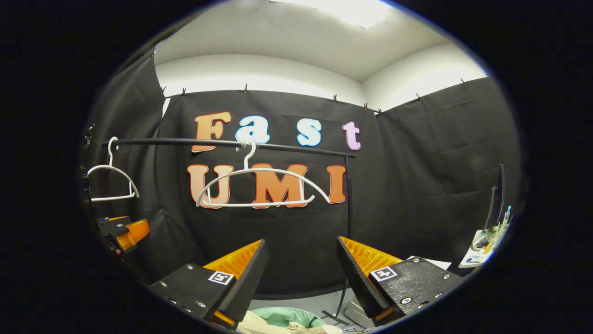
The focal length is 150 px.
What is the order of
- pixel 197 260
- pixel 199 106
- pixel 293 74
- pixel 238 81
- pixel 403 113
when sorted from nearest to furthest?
pixel 197 260 < pixel 199 106 < pixel 403 113 < pixel 238 81 < pixel 293 74

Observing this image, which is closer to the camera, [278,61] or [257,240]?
[257,240]

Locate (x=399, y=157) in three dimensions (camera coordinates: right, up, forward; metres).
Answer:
(1.017, 0.154, 1.229)

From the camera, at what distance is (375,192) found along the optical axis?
4.031ft

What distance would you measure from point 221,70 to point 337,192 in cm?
211.2

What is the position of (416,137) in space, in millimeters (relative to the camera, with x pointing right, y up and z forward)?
(1138, 362, 1042)

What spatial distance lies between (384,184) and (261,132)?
1244 mm

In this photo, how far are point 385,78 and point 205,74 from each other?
2737 millimetres

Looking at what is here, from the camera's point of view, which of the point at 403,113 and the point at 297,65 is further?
the point at 297,65

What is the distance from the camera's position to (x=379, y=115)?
1424 mm

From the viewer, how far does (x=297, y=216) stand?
94.6cm

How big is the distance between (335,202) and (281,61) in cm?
232.9

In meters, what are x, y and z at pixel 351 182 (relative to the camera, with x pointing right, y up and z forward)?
(0.448, -0.107, 1.160)

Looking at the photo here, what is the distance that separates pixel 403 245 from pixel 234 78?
9.406 feet

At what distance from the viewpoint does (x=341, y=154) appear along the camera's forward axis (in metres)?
0.606

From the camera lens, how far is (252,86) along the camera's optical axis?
1504 mm

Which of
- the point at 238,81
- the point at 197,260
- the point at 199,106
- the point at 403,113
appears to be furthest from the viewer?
the point at 238,81

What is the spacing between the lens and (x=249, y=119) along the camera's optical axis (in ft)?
3.182

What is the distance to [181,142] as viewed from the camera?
30.8cm

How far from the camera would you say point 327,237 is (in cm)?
96.7

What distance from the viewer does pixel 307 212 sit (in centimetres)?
97.0

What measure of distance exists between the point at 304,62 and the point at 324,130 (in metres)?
1.817

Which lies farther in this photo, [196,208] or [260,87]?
[260,87]
